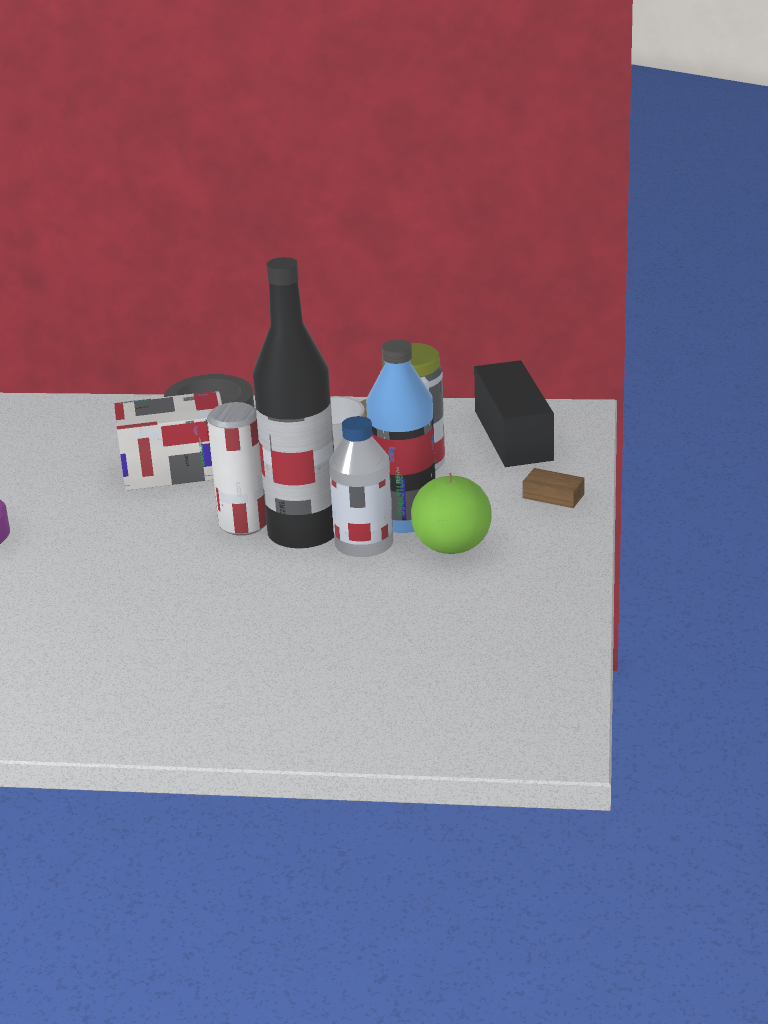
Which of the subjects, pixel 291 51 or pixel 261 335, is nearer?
pixel 291 51

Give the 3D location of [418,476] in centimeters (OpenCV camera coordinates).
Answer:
(3.5, -3.6, 186.5)

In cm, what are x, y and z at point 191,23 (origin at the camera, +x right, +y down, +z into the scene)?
(-24.6, -62.5, 232.3)

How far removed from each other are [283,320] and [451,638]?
0.351 m

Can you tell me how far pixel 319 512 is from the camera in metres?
1.863

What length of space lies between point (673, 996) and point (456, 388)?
0.874 m

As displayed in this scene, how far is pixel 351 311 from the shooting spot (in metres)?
2.501

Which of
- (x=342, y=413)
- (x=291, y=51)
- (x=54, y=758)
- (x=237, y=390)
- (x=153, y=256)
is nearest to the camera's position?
(x=54, y=758)

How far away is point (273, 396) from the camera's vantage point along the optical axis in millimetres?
1793

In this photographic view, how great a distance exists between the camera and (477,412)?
83.12 inches

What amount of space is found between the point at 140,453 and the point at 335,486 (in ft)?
0.876

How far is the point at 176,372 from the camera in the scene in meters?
2.582

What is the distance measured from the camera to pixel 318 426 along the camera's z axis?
1817 mm

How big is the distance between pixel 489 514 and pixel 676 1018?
713 mm

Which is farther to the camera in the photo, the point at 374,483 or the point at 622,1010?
the point at 622,1010

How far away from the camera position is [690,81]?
524.6cm

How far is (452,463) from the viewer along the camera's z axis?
2020 millimetres
